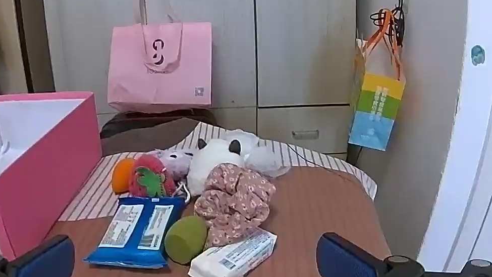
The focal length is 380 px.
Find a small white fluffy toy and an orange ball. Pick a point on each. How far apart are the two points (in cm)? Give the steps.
Small white fluffy toy: at (215, 152), depth ≈ 46.0 cm
Orange ball: at (120, 177), depth ≈ 49.7 cm
Gap across the image ≈ 12.9 cm
Depth gap = 49.7 − 46.0 = 3.7 cm
Total distance = √(gap across the image² + depth gap²) = √(12.9² + 3.7²) = 13.4 cm
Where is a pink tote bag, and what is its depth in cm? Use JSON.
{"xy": [159, 70], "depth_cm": 109.9}
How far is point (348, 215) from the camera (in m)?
0.437
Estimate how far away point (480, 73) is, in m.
0.537
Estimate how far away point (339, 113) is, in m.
1.273
